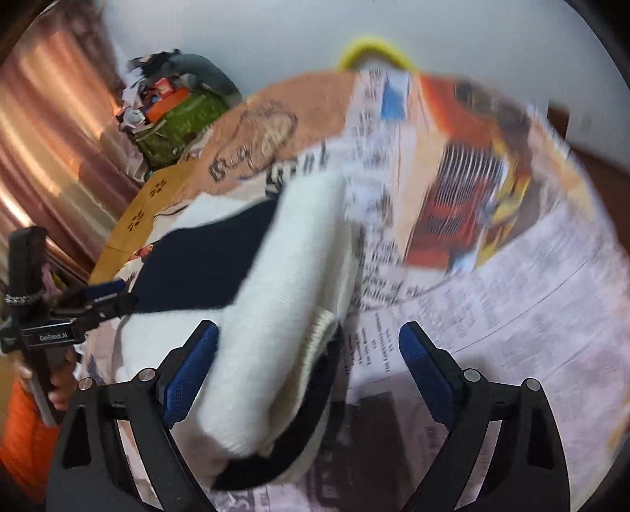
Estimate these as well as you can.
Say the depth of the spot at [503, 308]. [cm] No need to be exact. 11 cm.
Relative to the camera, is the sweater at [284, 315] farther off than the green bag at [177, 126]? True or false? False.
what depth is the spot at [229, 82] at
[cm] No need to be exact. 115 cm.
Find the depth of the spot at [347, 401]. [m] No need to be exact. 0.13 m.
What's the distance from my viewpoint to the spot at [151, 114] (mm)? 1010 mm.
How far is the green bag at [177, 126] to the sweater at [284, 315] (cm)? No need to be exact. 148 cm.
